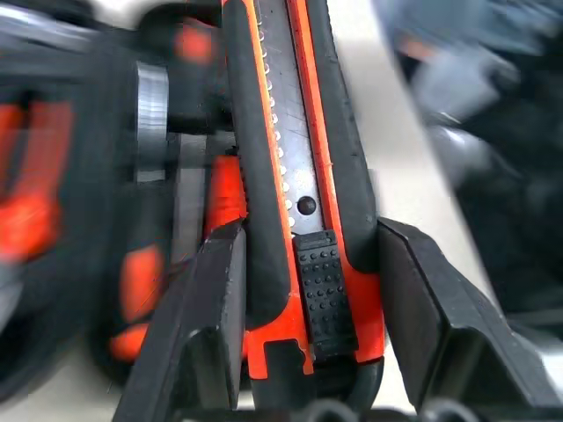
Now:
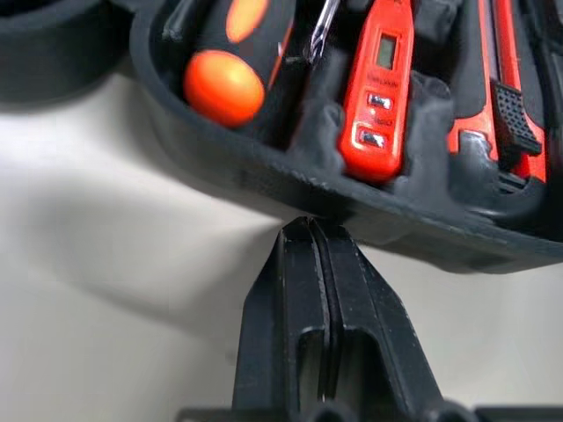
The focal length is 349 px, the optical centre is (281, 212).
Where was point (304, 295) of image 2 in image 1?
on the gripper
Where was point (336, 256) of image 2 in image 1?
on the gripper
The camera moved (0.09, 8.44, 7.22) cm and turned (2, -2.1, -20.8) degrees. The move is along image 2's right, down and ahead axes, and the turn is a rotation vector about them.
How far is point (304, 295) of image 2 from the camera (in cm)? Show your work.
Same point in image 1: it moves with the camera, so can't triangulate
Depth ≈ 6.3 cm
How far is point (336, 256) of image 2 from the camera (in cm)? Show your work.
Same point in image 1: it moves with the camera, so can't triangulate
Depth ≈ 7.5 cm
